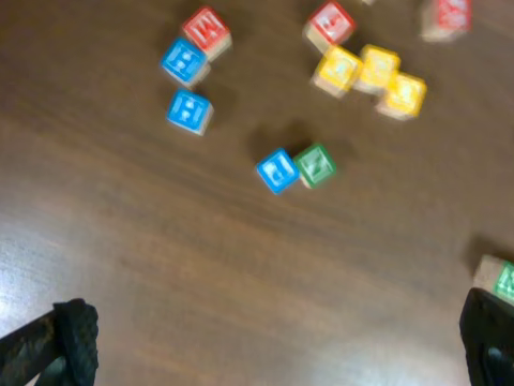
offset from gripper axis to the red-faced cube located at 205,28 - 5.6 centimeters left / 6.9 centimeters up
required lateral move for the yellow cube located at 339,65 - Right
jaw tips to the green-faced cube located at 314,161 forward along the tool axis - 22.8 centimeters
